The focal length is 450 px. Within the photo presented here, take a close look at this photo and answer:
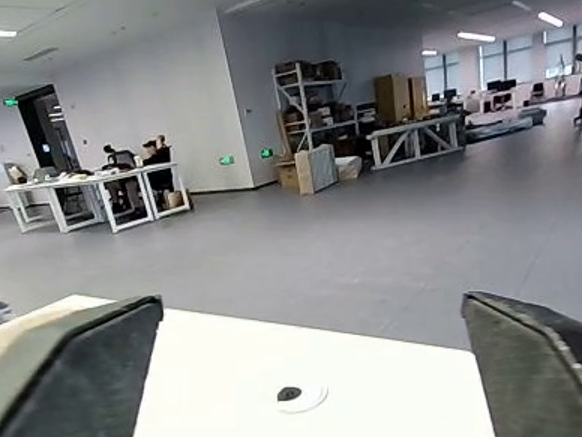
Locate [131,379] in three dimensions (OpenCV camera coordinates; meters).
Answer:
(-0.030, 0.030, 0.084)

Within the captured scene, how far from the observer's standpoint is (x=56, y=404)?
61 mm

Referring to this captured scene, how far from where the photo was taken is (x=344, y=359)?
1.696 feet

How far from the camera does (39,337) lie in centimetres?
7.0

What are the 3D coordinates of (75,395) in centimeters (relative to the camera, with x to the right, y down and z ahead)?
(-3.2, 2.7, 6.6)

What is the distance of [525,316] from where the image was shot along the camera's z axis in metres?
0.075

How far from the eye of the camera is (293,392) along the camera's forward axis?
0.470m

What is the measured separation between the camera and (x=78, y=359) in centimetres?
6.8

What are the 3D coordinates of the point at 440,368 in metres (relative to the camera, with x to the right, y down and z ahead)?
(0.159, 0.159, 0.463)

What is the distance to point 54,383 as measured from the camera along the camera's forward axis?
0.062 meters

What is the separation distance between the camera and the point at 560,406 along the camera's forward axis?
62mm

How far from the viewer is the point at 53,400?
0.201 feet
